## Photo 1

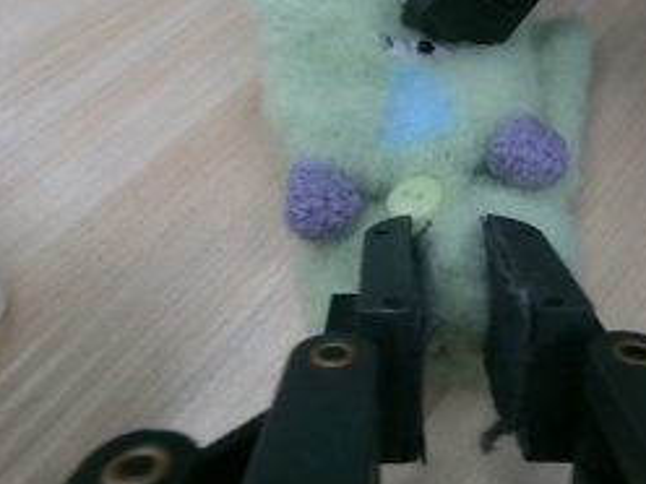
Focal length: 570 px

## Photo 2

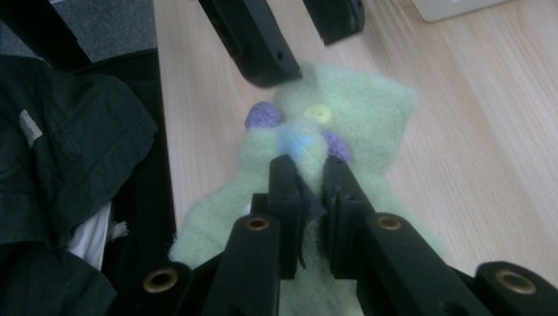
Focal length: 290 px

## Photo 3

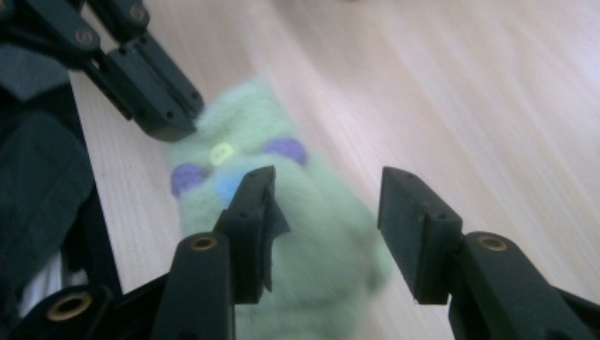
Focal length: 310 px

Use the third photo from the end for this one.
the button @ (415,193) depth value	9.5 cm
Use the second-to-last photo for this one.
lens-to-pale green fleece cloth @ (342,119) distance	9.2 cm
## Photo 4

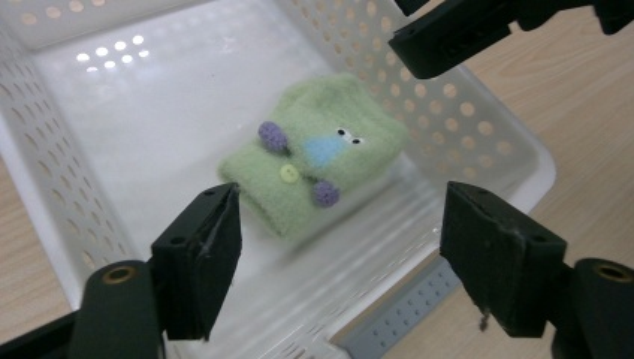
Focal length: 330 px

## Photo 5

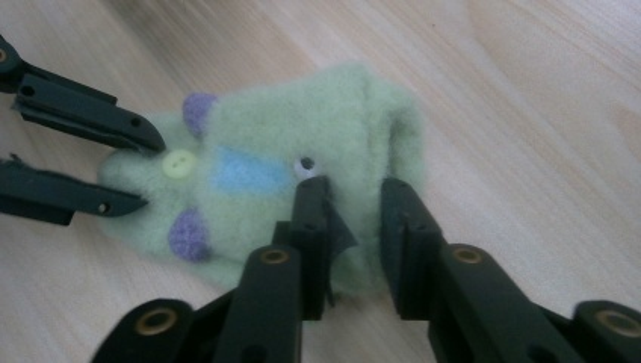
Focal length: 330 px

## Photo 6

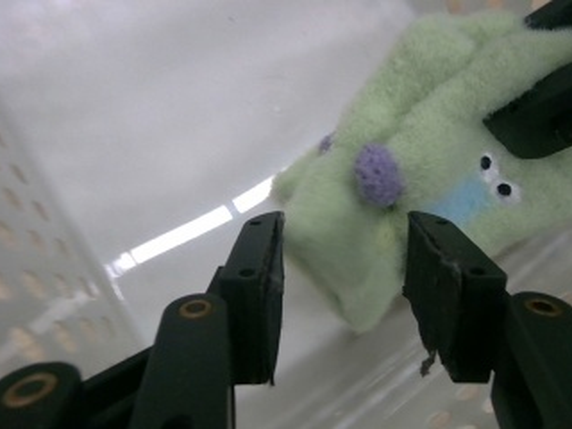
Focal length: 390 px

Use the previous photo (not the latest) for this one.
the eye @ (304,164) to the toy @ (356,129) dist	1.7 cm
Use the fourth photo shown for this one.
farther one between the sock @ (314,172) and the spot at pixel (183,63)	the spot at pixel (183,63)
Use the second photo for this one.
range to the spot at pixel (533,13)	18.7 cm
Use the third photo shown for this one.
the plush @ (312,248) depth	13.3 cm
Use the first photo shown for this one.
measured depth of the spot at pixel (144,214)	13.6 cm
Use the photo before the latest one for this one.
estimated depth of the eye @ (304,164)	9.1 cm
